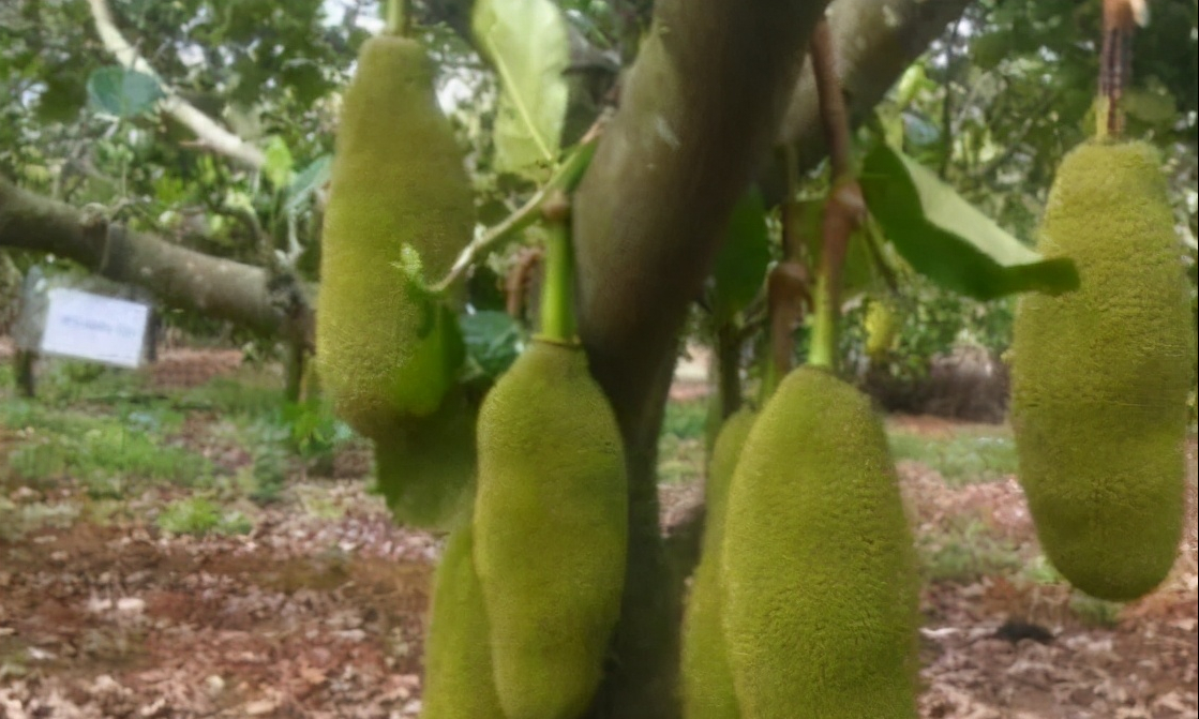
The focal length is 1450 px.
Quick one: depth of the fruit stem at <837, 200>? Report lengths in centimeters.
93.0 cm
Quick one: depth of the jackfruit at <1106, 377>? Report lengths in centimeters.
97.9 cm
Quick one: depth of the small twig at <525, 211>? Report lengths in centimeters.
110.2 cm
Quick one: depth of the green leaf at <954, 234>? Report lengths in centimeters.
89.7 cm
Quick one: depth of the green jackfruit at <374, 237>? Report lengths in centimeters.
104.6 cm
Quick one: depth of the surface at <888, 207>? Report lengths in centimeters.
94.5 cm
